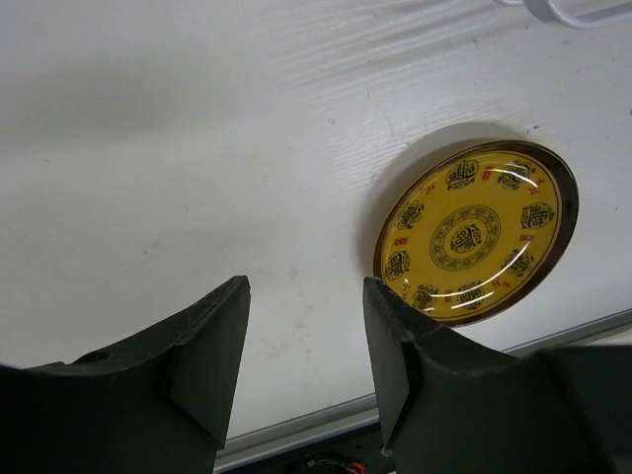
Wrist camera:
Question: Give the depth of the point at (296, 430) relative to the camera. Report lengths in cm.
Answer: It's roughly 36.7 cm from the lens.

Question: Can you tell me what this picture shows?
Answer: A decorated round dish with a dark rim sits on a pale, scuffed surface, with two black gripper fingers reaching in from the bottom.

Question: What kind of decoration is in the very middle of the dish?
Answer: A dark emblem inside a patterned ring

Question: How far to the side of the end effector does the point at (296, 430) lie, in cm?
Answer: That's 1.5 cm to the left.

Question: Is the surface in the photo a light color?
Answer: Yes, it's whitish.

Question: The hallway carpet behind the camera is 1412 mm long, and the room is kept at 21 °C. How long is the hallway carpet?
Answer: The hallway carpet is 1412 mm long.

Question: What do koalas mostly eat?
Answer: Koalas mostly eat eucalyptus leaves.

